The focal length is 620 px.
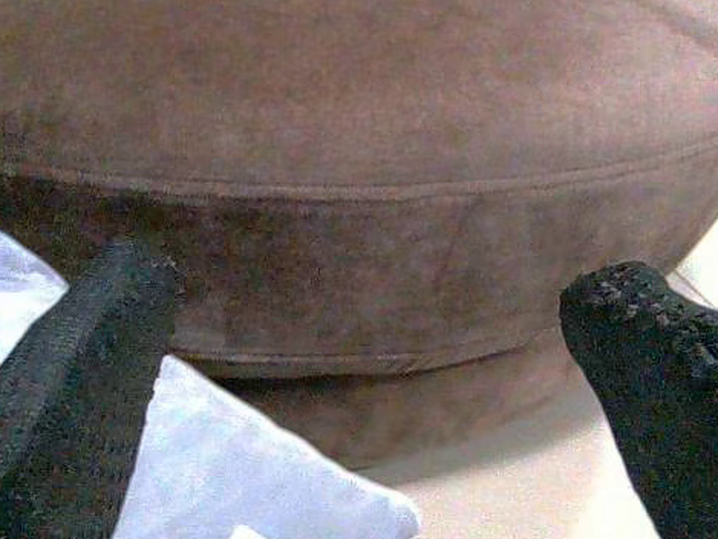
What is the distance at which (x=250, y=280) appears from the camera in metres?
0.335

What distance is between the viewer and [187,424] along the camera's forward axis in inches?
10.67

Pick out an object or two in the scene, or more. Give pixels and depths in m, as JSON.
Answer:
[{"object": "pillow", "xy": [216, 532], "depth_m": 0.245}]

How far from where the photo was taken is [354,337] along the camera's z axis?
37.6 centimetres

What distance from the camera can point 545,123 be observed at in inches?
12.99

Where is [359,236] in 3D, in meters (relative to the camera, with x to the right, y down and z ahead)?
(0.000, -0.017, 0.325)

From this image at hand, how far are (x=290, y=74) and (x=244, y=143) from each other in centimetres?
4.4

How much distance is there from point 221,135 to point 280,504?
6.68 inches

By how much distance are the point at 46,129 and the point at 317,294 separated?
0.163m

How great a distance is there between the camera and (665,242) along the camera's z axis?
43.3 cm

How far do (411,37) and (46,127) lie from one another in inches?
7.59

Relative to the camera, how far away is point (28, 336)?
70 millimetres

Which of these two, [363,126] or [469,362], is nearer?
[363,126]

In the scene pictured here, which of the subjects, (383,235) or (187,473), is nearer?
(187,473)

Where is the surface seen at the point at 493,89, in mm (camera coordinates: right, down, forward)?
(70, -94, 324)

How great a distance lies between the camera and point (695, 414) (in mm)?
75

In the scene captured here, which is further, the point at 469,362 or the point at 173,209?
the point at 469,362

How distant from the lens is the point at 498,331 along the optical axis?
412 millimetres
